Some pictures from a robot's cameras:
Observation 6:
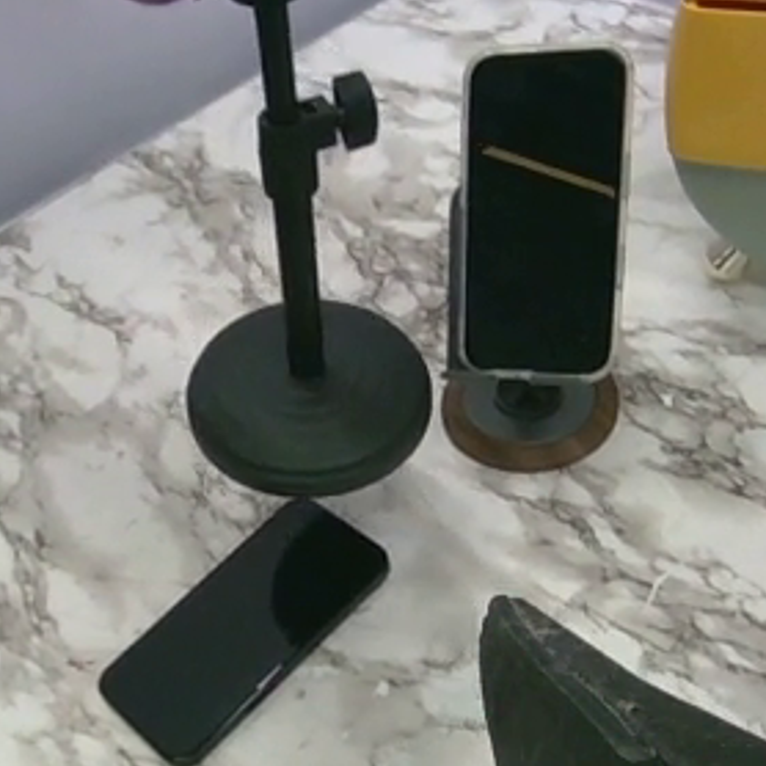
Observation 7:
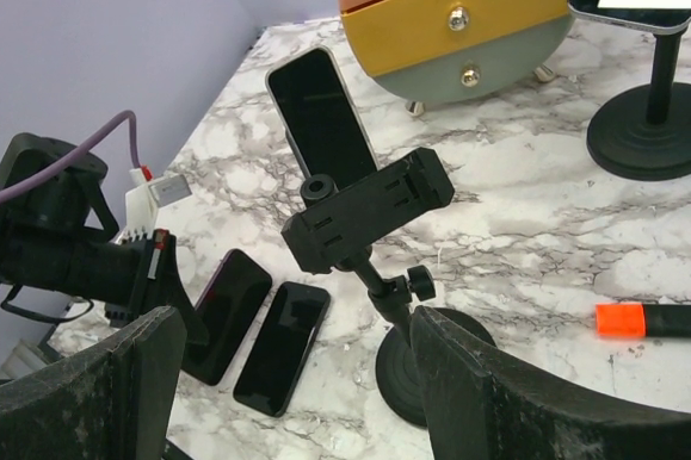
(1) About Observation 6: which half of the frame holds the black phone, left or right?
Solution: left
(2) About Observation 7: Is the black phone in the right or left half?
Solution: left
